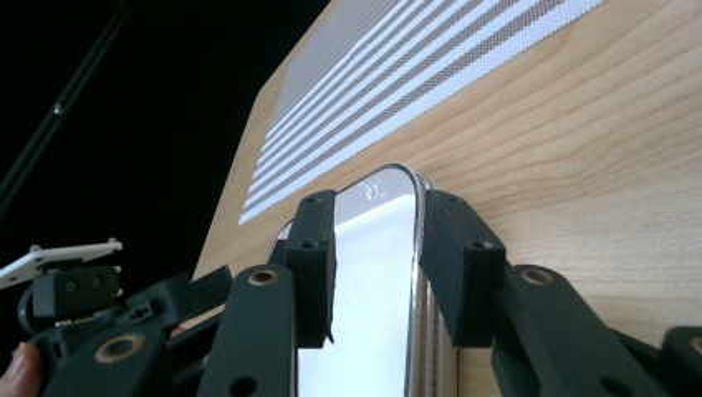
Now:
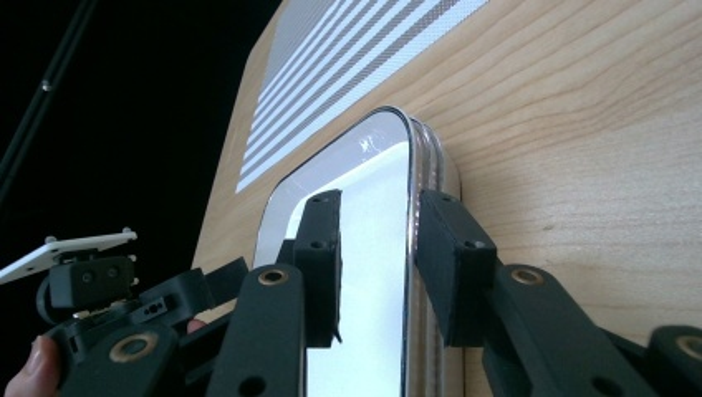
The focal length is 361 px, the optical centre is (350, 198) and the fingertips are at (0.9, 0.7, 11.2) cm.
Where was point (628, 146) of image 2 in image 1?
[604, 212]
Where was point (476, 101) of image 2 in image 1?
[474, 161]
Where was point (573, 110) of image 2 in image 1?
[559, 176]
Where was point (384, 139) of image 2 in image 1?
[390, 191]
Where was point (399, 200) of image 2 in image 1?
[403, 247]
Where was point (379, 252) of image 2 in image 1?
[384, 292]
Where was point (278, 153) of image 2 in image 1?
[285, 189]
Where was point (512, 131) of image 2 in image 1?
[506, 190]
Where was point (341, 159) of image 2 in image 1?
[349, 203]
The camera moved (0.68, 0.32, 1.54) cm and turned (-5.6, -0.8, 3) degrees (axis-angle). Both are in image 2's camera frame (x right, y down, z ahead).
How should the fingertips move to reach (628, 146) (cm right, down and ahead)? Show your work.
Match in image 1: (604, 212)
Lens distortion: small
Without the rotation = (604, 212) rotated by (5.6, 0.8, -3) degrees = (612, 163)
Shift in y = 163 - 146 = 17 px
Pixels from centre = 163 - 198 = -35 px
Depth = (focal length * move down - pixels from centre * move ahead) / shift = (361 * 0.32 - (-35) * 1.54) / 17 = (115.52 - (-53.9)) / 17 = 169.42 / 17 = 10.0 cm
Right of the camera = (x - centre x) * depth / focal length = (628 - 350) * 10.0 / 361 = 7.7 cm
Down from the camera = (y - centre y) * depth / focal length = (146 - 198) * 10.0 / 361 = -1.4 cm
From the fingertips = (right, down, depth) - fingertips = (7.7, -1.4, 10.0) - (0.9, 0.7, 11.2) = (6.8, -2.1, -1.2) cm
Would the fingertips close on that exact spot? no
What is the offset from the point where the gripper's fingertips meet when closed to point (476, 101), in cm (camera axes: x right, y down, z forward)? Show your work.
Match in image 1: (474, 161)
Lens distortion: small
Without the rotation = (474, 161) rotated by (5.6, 0.8, -3) degrees = (479, 118)
Shift in y = 118 - 101 = 17 px
Pixels from centre = 118 - 198 = -80 px
Depth = (focal length * move down - pixels from centre * move ahead) / shift = (361 * 0.32 - (-80) * 1.54) / 17 = (115.52 - (-123.2)) / 17 = 238.72 / 17 = 14.0 cm
Right of the camera = (x - centre x) * depth / focal length = (476 - 350) * 14.0 / 361 = 4.9 cm
Down from the camera = (y - centre y) * depth / focal length = (101 - 198) * 14.0 / 361 = -3.8 cm
From the fingertips = (right, down, depth) - fingertips = (4.9, -3.8, 14.0) - (0.9, 0.7, 11.2) = (4.0, -4.5, 2.8) cm
Would the fingertips close on that exact spot? no
